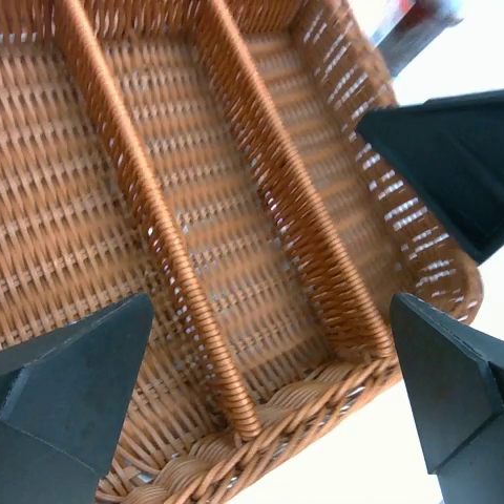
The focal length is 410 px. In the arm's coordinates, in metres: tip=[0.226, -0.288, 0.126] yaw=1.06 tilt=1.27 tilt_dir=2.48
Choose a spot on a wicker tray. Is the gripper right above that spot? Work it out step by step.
Wicker tray: pixel (155, 147)
Where the gripper would land: (221, 327)
Offset right in the image ≈ -0.035 m
Offset up in the image ≈ 0.119 m
Image right, in the arm's axes = (cos(yaw), sin(yaw)) = (cos(1.06), sin(1.06)) = (0.489, 0.872)
Image up, in the arm's axes = (-sin(yaw), cos(yaw)) = (-0.872, 0.489)
Move = offset right × image right + offset up × image up = -0.035 × (0.489, 0.872) + 0.119 × (-0.872, 0.489) = (-0.121, 0.028) m
New position = tip + move = (0.226, -0.288) + (-0.121, 0.028) = (0.105, -0.260) m
Distance to move = √((-0.121)² + 0.028²) = 0.124 m
Lined up (within 0.02 m)? 0.124 ≥ 0.02, so no
